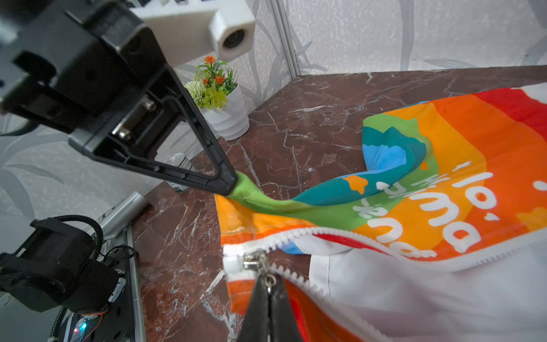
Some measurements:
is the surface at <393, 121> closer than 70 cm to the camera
Yes
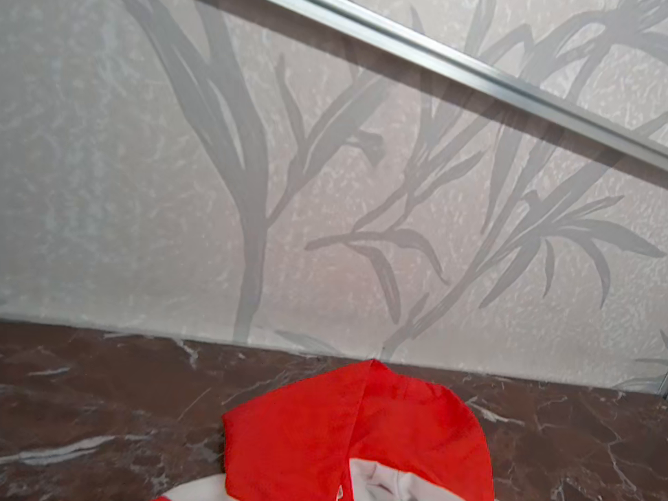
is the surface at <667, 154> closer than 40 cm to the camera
No
